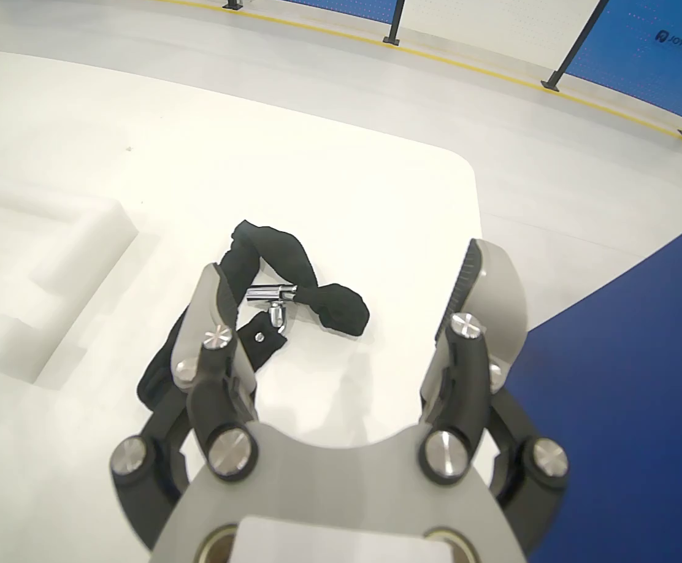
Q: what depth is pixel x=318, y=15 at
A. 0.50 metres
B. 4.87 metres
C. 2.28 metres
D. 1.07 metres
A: C
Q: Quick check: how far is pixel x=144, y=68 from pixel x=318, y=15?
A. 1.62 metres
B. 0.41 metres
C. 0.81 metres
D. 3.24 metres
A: A
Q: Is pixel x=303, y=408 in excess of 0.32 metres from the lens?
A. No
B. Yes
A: A
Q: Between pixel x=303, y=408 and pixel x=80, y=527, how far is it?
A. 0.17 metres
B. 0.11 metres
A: A
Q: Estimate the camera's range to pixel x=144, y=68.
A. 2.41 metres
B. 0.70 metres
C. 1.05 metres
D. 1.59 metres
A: D
